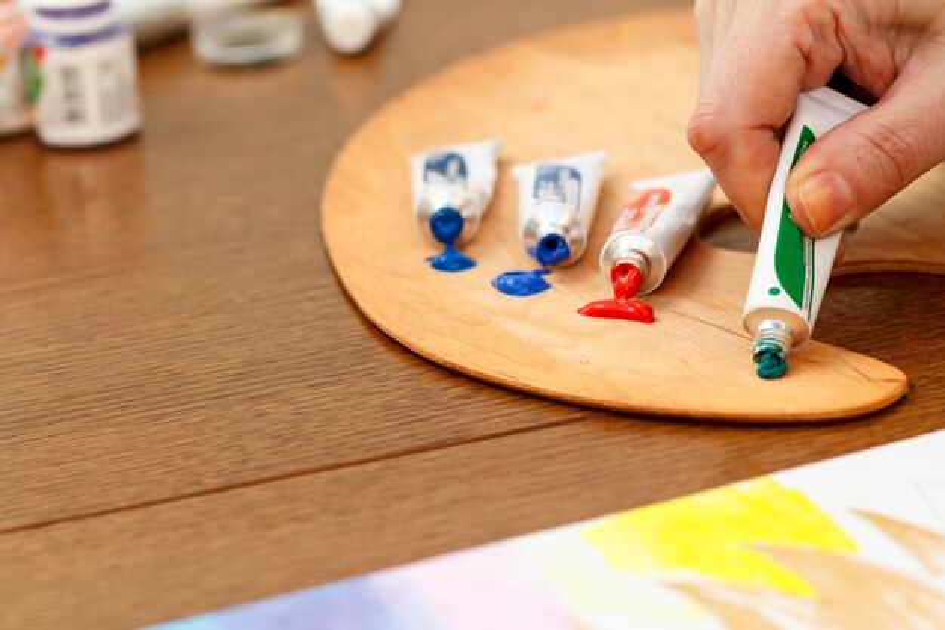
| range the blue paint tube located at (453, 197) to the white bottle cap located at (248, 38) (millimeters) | 266 |
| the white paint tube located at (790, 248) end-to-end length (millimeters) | 78 |
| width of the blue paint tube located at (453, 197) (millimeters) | 25 |
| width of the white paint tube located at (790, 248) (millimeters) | 20 |
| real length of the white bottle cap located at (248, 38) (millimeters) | 45 |
